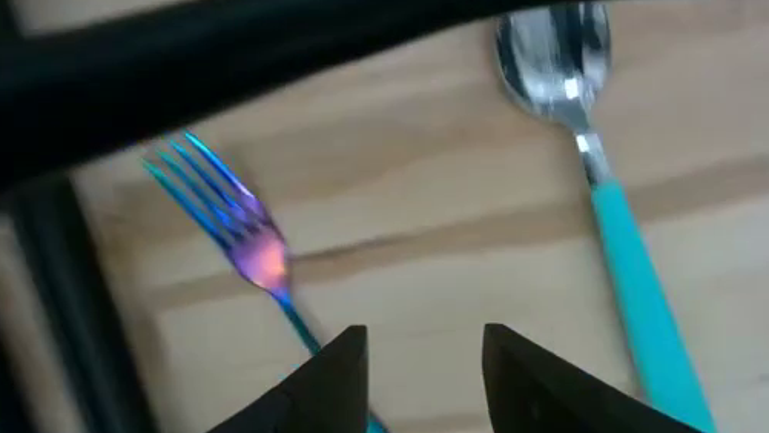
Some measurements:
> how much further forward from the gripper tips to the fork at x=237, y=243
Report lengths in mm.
108
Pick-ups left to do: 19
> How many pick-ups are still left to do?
There are 19 pick-ups left to do.
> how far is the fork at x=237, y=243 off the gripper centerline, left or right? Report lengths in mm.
left by 75
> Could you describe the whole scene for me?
A shiny fork with a rainbow finish lies on the left and a spoon with a silver bowl and turquoise handle lies on the right, both on light wood with visible grain. Black gripper fingers reach in from the bottom, and dark, blurry bars cross the top and left side.
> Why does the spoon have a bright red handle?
The spoon's handle is actually turquoise, not red.
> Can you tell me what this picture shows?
A close view from a gripper's camera shows two pieces of cutlery lying on a pale wooden surface, with black parts in the foreground.
